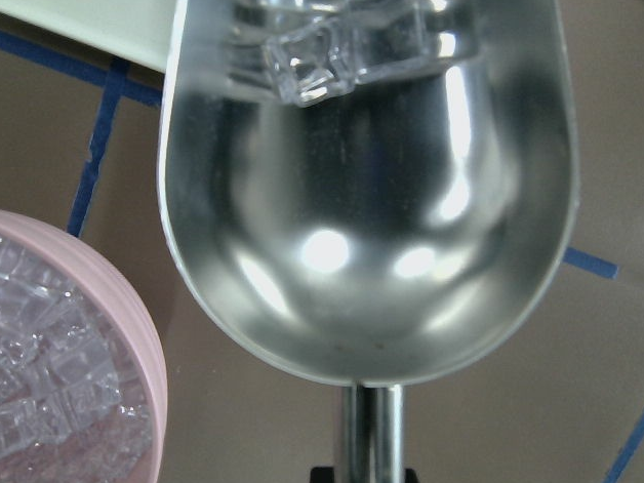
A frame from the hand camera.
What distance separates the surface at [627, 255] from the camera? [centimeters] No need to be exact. 30 centimeters
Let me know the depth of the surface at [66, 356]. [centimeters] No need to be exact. 24 centimeters
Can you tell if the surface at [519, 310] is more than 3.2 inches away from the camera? yes
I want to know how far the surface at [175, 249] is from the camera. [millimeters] 117 millimeters
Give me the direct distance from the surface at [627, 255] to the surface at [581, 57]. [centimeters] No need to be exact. 13 centimeters
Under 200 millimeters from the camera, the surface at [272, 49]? yes
